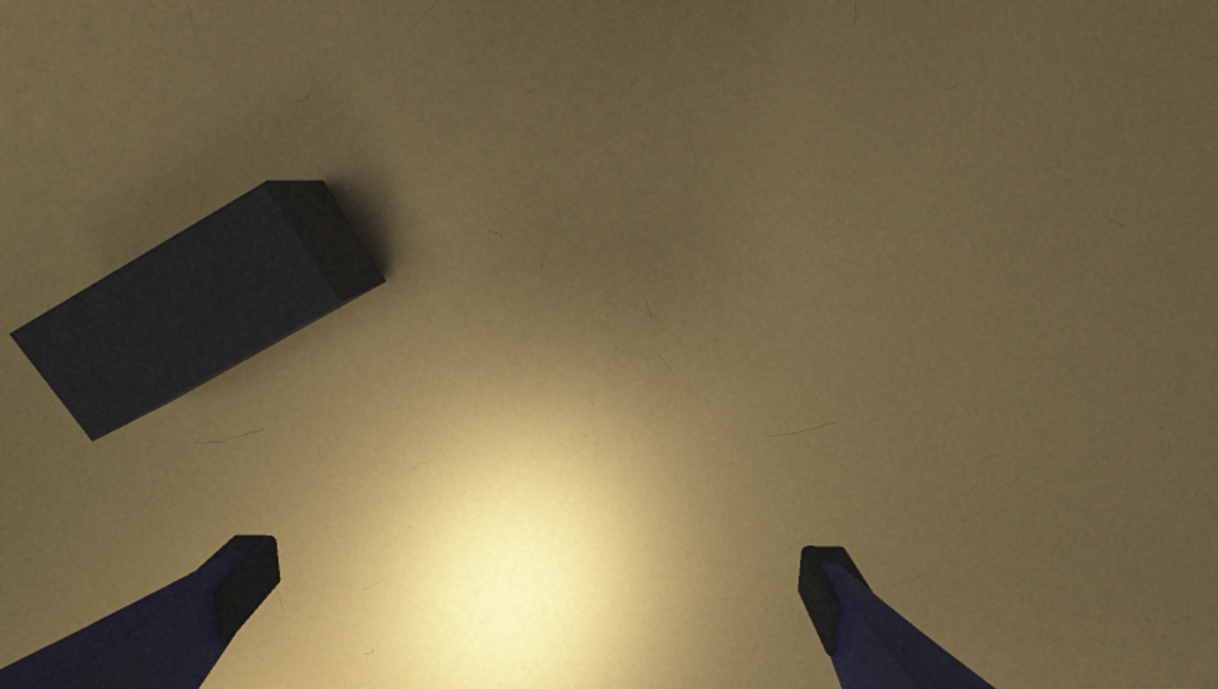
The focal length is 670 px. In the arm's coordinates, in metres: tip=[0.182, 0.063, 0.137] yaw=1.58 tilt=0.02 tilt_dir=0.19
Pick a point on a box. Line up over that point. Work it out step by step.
Box: at (200, 303)
Where the gripper would land: (568, 407)
Error right in the image ≈ -0.089 m
Error up in the image ≈ 0.037 m
Image right, in the arm's axes = (cos(yaw), sin(yaw)) = (cos(1.58), sin(1.58)) = (-0.009, 1.000)
Image up, in the arm's axes = (-sin(yaw), cos(yaw)) = (-1.000, -0.009)
Move = error right × image right + error up × image up = -0.089 × (-0.009, 1.000) + 0.037 × (-1.000, -0.009) = (-0.036, -0.089) m
New position = tip + move = (0.182, 0.063) + (-0.036, -0.089) = (0.146, -0.026) m
Length of the move = √((-0.036)² + (-0.089)²) = 0.096 m
Lined up to begin with (within 0.02 m)? 0.096 ≥ 0.02, so no
